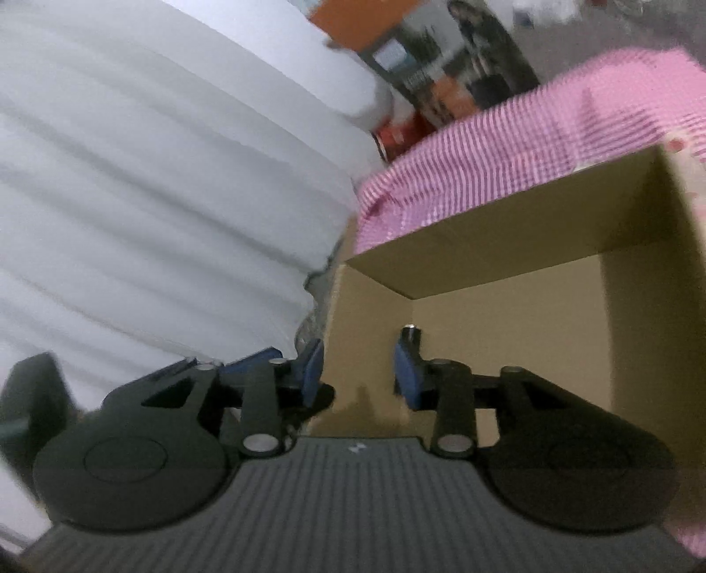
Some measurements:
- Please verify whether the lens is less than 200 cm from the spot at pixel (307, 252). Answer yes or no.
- Yes
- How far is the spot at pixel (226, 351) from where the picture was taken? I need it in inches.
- 48.0 in
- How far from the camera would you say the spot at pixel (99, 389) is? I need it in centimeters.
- 87.2 cm
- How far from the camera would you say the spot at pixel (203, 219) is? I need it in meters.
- 1.214 m
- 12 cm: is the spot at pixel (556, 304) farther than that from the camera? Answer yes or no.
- Yes
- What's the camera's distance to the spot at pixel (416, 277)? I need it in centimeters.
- 37.9 cm
